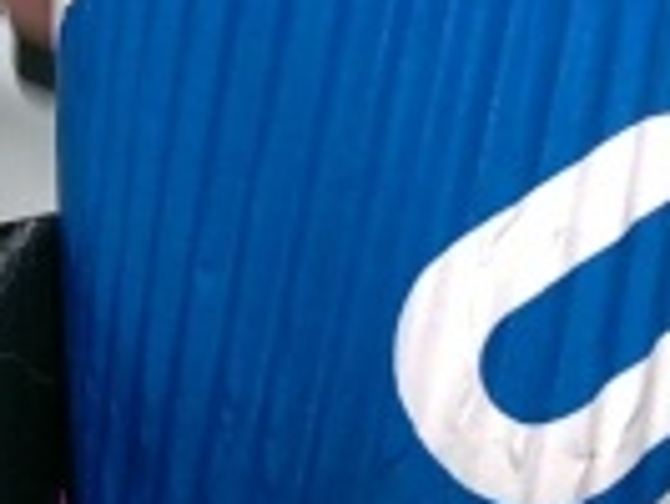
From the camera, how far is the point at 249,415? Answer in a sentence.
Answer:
The camera sees the point at 249,415 at a depth of 3.1 in.
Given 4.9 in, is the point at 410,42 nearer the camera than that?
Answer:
yes
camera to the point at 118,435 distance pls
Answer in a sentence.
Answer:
In camera coordinates, the point at 118,435 has a depth of 3.4 in.
